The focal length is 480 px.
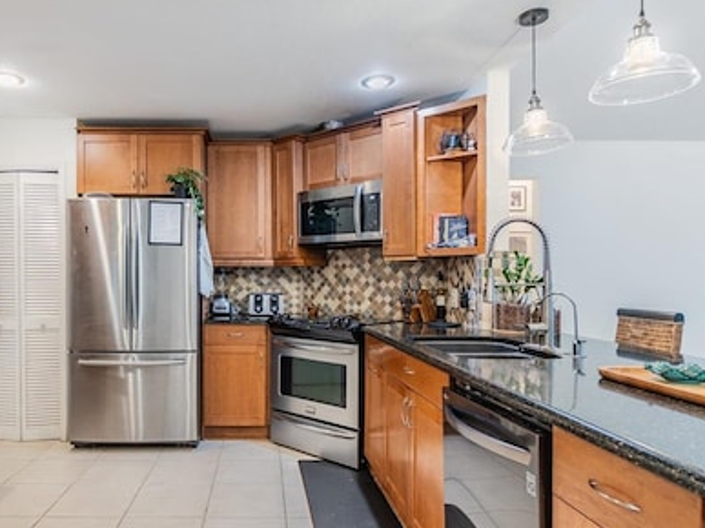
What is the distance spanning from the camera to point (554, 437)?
1.19 m

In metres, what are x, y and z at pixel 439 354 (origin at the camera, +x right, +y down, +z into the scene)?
(0.31, 0.34, 1.86)

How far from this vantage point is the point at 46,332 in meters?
3.21

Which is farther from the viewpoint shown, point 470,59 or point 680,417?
point 470,59

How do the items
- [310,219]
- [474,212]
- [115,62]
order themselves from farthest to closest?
[310,219] → [474,212] → [115,62]

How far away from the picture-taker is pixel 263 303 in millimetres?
3957

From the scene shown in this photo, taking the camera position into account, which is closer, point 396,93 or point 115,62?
point 115,62

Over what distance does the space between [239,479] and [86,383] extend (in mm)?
1288

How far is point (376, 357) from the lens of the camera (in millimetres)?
2782

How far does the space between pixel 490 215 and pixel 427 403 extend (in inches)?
56.2

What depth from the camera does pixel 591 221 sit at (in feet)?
17.3

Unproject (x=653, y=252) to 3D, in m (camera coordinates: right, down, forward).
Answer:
(2.87, -0.09, 5.38)

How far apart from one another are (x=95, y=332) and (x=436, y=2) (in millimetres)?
2784

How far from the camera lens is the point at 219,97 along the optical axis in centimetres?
314

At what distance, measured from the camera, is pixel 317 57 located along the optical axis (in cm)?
270

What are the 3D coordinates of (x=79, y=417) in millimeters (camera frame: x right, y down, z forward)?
(-1905, 1075, 3017)

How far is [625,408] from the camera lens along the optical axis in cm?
117

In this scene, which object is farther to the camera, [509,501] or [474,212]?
[474,212]

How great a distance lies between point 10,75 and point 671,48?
461cm

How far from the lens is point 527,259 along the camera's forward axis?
2.65m

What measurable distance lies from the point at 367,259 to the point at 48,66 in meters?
2.51

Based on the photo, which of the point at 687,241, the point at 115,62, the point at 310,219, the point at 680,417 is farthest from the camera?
the point at 687,241

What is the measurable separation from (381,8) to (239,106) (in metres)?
1.40
